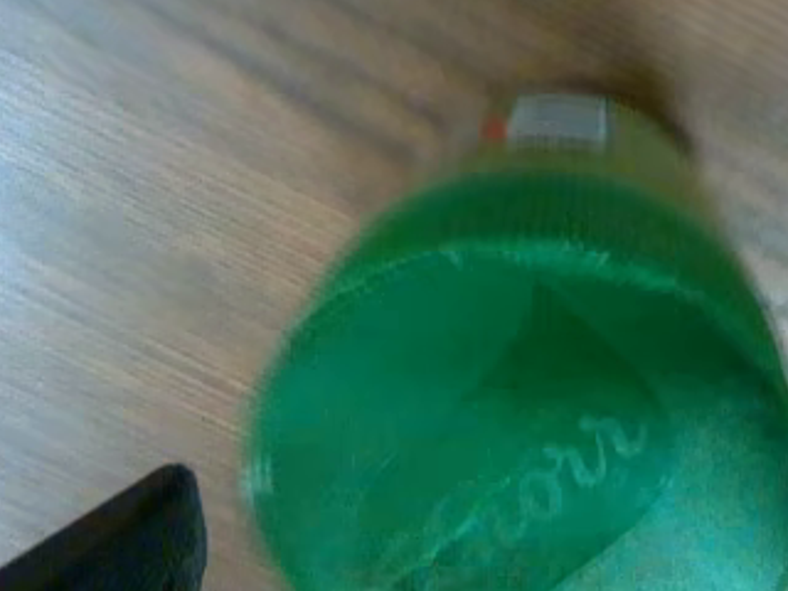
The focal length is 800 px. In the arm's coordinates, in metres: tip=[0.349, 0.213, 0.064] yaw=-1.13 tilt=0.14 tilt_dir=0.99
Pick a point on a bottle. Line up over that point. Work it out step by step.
Bottle: pixel (530, 478)
Spot straight below the gripper: (508, 512)
Error right in the image ≈ 0.003 m
Error up in the image ≈ 0.011 m
Image right, in the arm's axes = (cos(yaw), sin(yaw)) = (cos(-1.13), sin(-1.13)) = (0.427, -0.904)
Image up, in the arm's axes = (-sin(yaw), cos(yaw)) = (0.904, 0.427)
Move = error right × image right + error up × image up = 0.003 × (0.427, -0.904) + 0.011 × (0.904, 0.427) = (0.011, 0.002) m
Goal = tip + move = (0.349, 0.213) + (0.011, 0.002) = (0.360, 0.215) m
Distance to move = √(0.011² + 0.002²) = 0.011 m
Already lined up (within 0.02 m)? 0.011 < 0.02, so yes
